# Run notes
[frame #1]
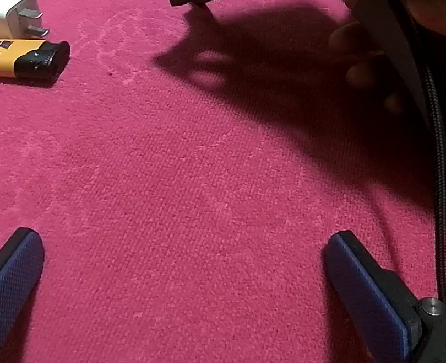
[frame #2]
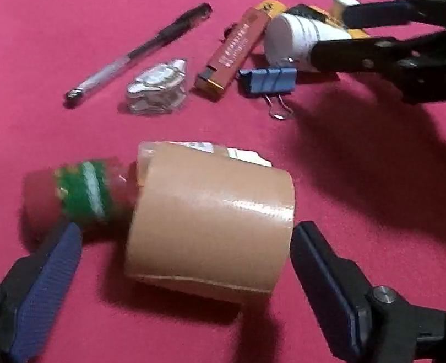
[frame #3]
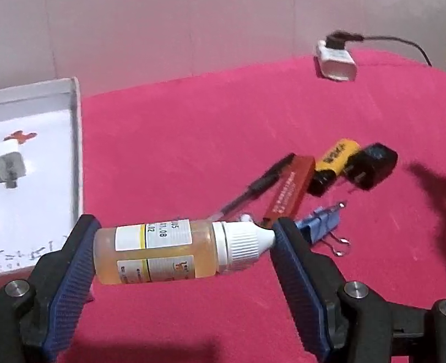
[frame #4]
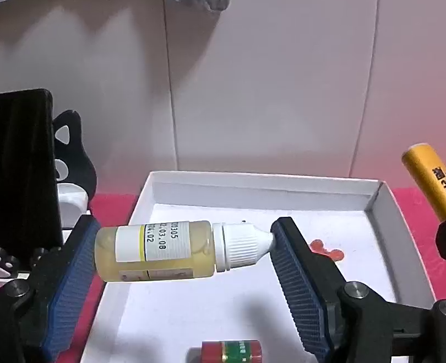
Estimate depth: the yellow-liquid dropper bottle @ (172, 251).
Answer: 0.105 m
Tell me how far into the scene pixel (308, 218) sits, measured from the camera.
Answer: 0.350 m
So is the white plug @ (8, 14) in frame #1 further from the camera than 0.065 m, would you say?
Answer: yep
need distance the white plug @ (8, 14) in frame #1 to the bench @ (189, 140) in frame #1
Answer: 0.119 m
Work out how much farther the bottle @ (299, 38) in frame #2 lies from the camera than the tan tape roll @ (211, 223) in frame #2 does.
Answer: 0.100 m
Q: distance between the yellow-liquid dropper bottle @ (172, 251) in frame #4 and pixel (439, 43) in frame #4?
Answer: 0.341 m
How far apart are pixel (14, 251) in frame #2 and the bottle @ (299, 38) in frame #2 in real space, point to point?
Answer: 0.193 m
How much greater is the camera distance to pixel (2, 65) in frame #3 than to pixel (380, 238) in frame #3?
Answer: 0.127 m
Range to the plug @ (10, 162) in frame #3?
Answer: 0.255 m
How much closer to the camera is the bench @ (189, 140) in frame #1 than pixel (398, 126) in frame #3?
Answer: 0.216 m
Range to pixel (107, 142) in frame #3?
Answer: 0.329 m
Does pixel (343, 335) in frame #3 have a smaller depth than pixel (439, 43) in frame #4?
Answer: yep
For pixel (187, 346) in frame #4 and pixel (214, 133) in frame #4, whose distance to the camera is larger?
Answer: pixel (214, 133) in frame #4
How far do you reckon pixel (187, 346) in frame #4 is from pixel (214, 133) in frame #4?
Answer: 0.198 m
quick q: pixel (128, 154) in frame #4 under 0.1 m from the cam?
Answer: nope
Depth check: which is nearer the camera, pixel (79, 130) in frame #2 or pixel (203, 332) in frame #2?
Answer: pixel (203, 332) in frame #2
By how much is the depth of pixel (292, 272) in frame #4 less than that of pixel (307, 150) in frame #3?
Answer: 0.219 m
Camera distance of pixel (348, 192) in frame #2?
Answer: 0.176 m
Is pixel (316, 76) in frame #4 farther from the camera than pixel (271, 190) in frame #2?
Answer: yep
